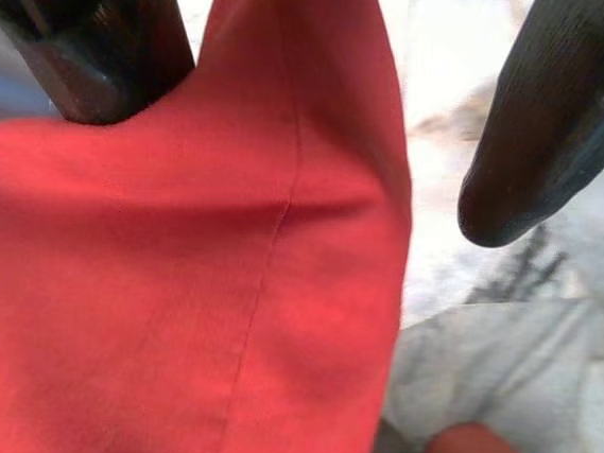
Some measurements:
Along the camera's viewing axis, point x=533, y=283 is 783 millimetres out.
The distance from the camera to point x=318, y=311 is 66 millimetres.
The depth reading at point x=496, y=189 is 86 millimetres.
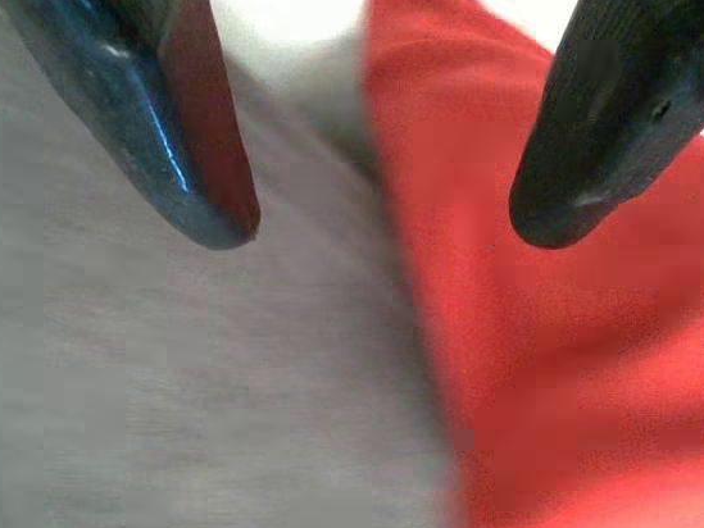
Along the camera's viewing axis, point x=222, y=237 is 89 millimetres out.
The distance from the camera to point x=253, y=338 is 179 millimetres.
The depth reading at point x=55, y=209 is 152 millimetres.
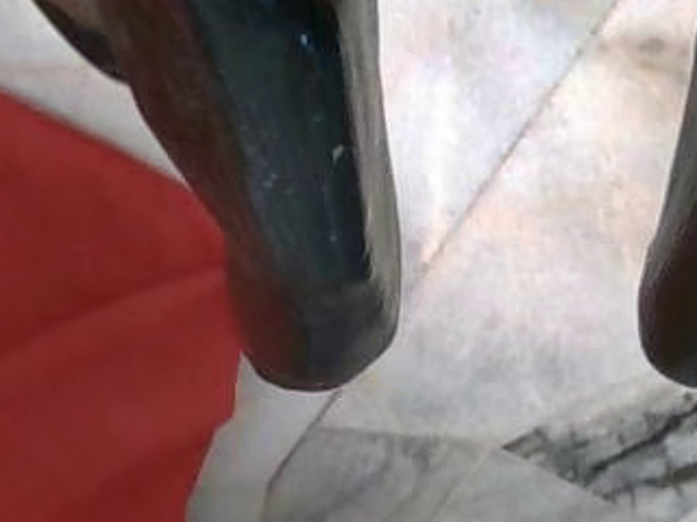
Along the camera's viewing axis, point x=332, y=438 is 711 millimetres out.
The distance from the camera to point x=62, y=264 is 507 millimetres.
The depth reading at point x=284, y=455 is 718 millimetres.
